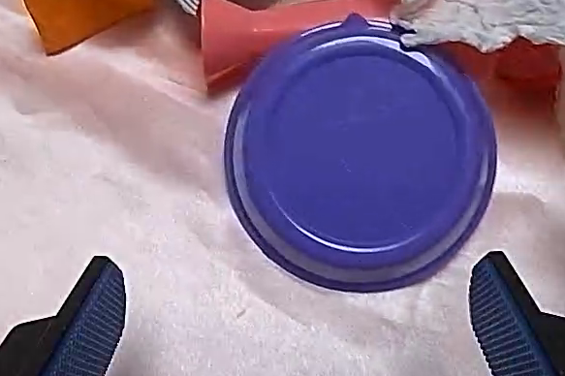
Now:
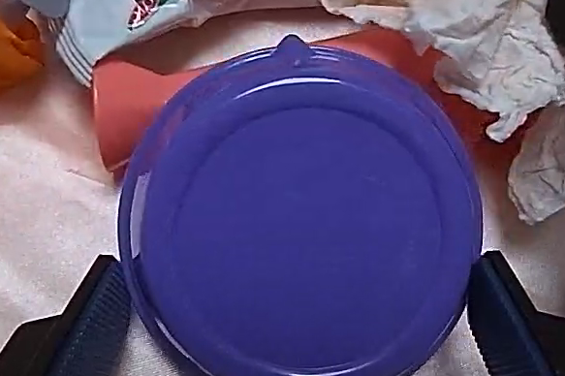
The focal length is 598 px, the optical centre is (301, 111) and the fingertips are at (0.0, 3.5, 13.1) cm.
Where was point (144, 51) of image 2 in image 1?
out of view
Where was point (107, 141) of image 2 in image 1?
[208, 58]
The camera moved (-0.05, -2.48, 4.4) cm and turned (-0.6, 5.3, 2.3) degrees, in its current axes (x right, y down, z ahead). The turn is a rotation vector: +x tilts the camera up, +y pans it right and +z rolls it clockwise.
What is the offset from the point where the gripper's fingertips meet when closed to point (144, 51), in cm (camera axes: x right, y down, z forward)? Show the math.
Same point in image 1: out of view, so can't triangulate
Depth by eye: about 15.2 cm
Right of the camera = (x - centre x) * depth / focal length = (144 - 301) * 15.2 / 598 = -4.0 cm
Down from the camera = (y - centre y) * depth / focal length = (51 - 111) * 15.2 / 598 = -1.5 cm
Offset = (right, down, depth) - fingertips = (-4.0, -1.5, 15.2) - (0.0, 3.5, 13.1) = (-4.0, -5.0, 2.1) cm
Is that point where the fingertips would close? no
